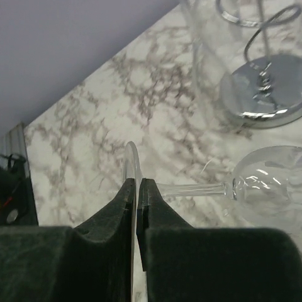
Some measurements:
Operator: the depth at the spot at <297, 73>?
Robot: 36.3 centimetres
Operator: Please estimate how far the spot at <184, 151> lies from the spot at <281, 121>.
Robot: 14.8 centimetres
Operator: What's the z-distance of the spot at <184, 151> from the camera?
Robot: 40.6 centimetres
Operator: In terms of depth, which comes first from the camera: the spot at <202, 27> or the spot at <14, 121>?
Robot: The spot at <202, 27>
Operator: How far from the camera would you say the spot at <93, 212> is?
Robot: 42.0 centimetres
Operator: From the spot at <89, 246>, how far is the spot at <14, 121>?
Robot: 85.2 centimetres
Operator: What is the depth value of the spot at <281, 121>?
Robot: 34.3 centimetres
